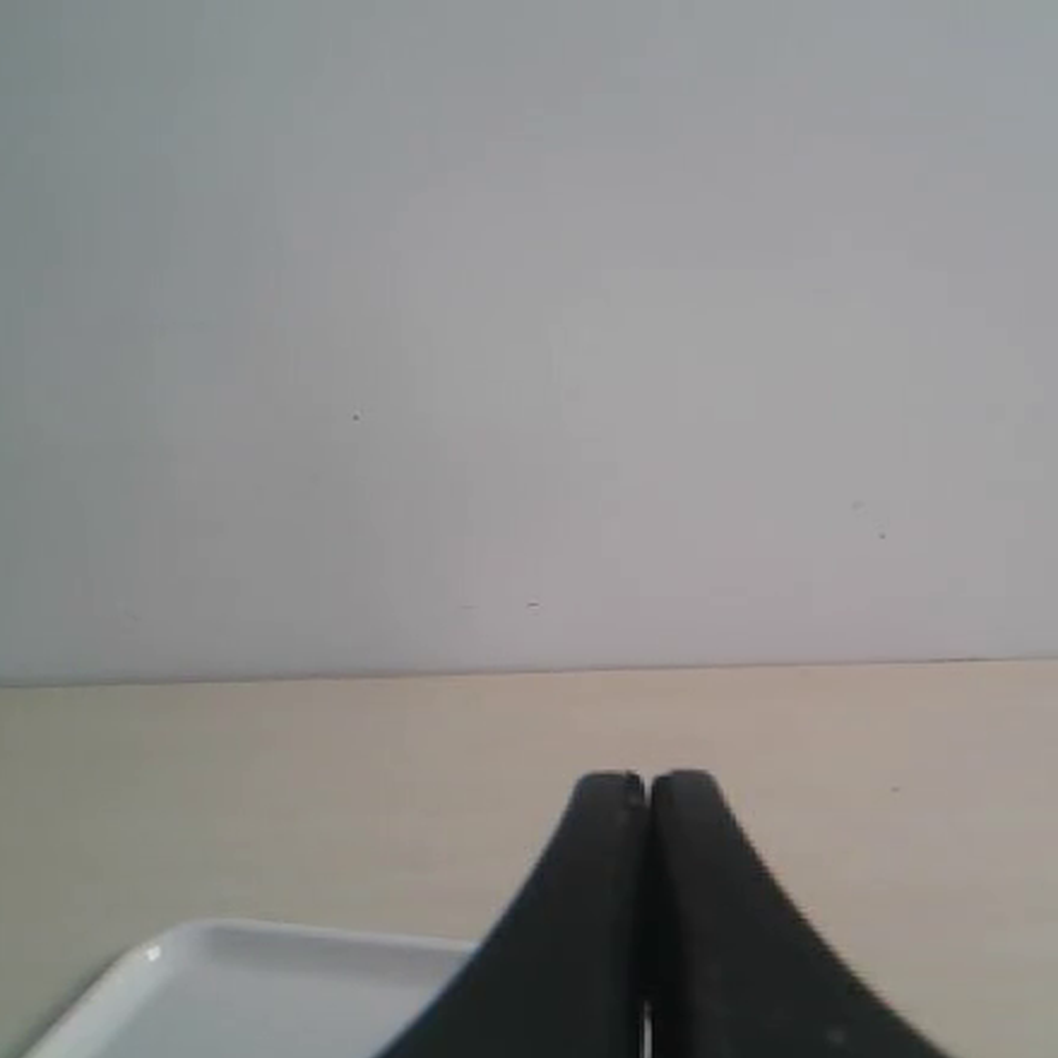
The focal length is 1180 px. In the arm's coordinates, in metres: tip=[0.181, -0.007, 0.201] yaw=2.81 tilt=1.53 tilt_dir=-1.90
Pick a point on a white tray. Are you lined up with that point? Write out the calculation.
White tray: at (229, 1023)
Where the gripper would land, going straight down: below the picture
Gap right in the picture ≈ -0.163 m
Gap up in the picture ≈ 0.243 m
Picture right, in the arm's axes = (cos(yaw), sin(yaw)) = (cos(2.81), sin(2.81)) = (-0.946, 0.326)
Picture up, in the arm's axes = (-sin(yaw), cos(yaw)) = (-0.326, -0.946)
Move = gap right · picture right + gap up · picture up = -0.163 · (-0.946, 0.326) + 0.243 · (-0.326, -0.946) = (0.075, -0.283) m
New position = tip + move = (0.181, -0.007) + (0.075, -0.283) = (0.256, -0.290) m
Distance to move = √(0.075² + (-0.283)²) = 0.293 m
Lined up (within 0.02 m)? 0.293 ≥ 0.02, so no
